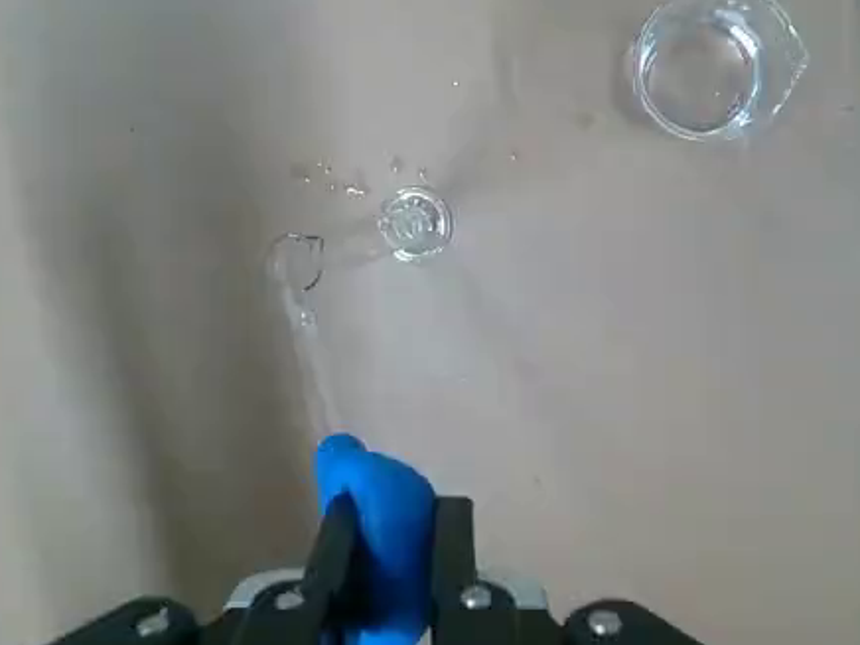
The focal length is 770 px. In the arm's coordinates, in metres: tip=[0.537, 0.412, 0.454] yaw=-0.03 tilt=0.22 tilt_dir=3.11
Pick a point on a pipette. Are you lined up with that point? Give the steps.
Pipette: at (369, 509)
Where the gripper would land: (404, 533)
Offset right in the picture ≈ -0.002 m
Offset up in the picture ≈ 0.011 m
Picture right, in the arm's axes = (cos(yaw), sin(yaw)) = (cos(-0.03), sin(-0.03)) = (1.000, -0.030)
Picture up, in the arm's axes = (-sin(yaw), cos(yaw)) = (0.030, 1.000)
Move = offset right · picture right + offset up · picture up = -0.002 · (1.000, -0.030) + 0.011 · (0.030, 1.000) = (-0.002, 0.011) m
New position = tip + move = (0.537, 0.412) + (-0.002, 0.011) = (0.535, 0.423) m
Length of the move = √((-0.002)² + 0.011²) = 0.011 m
Lined up (within 0.02 m)? 0.011 < 0.02, so yes
